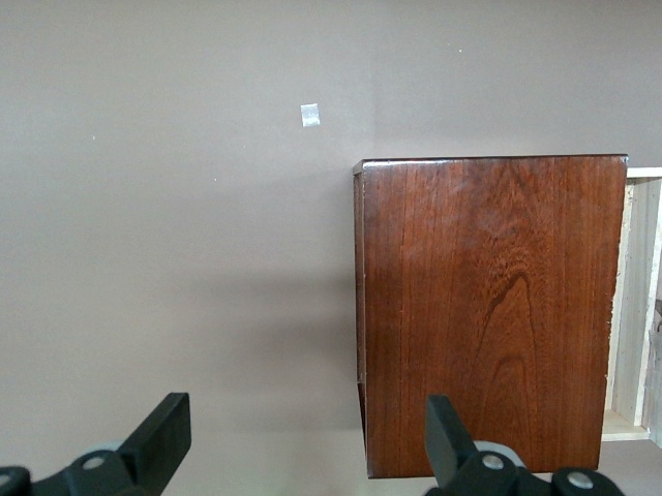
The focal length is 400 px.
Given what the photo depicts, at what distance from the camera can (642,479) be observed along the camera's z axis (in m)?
0.679

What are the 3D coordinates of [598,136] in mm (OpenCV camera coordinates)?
(386, -169, 580)

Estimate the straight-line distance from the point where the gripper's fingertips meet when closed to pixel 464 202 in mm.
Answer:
283

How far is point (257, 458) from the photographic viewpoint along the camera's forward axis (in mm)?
664

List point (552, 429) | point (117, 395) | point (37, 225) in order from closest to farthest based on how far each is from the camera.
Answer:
1. point (552, 429)
2. point (37, 225)
3. point (117, 395)

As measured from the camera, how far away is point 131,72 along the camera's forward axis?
56.0 centimetres

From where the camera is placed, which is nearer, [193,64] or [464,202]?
[464,202]

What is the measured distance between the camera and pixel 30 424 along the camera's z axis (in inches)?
25.59

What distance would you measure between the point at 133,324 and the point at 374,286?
42.5 cm

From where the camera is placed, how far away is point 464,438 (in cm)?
11.6

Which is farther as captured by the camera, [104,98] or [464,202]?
[104,98]

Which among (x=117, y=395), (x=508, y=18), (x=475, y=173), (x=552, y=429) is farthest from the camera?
(x=117, y=395)

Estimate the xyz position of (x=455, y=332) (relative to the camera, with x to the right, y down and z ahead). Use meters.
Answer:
(0.124, 0.082, 0.409)

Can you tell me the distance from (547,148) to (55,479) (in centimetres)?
64.9

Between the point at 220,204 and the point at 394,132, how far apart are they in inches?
10.80

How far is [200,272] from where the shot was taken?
1.999 ft

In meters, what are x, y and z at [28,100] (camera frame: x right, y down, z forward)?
(-0.434, -0.216, 0.565)

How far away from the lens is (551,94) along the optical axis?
56.9cm

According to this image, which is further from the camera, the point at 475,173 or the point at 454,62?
the point at 454,62

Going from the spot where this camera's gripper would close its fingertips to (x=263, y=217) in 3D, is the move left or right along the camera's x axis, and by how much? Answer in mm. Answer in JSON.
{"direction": "left", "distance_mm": 95}

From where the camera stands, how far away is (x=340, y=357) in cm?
63.5

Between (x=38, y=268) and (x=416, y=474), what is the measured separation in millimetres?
608

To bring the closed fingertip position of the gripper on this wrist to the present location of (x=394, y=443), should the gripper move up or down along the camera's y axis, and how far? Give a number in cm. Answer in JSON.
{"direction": "down", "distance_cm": 14.4}

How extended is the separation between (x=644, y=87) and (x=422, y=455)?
0.590 metres

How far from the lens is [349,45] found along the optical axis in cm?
55.6

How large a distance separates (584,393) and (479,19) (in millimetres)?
496

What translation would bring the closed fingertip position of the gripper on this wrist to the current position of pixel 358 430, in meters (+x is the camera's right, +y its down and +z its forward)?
(0.050, 0.231, 0.493)
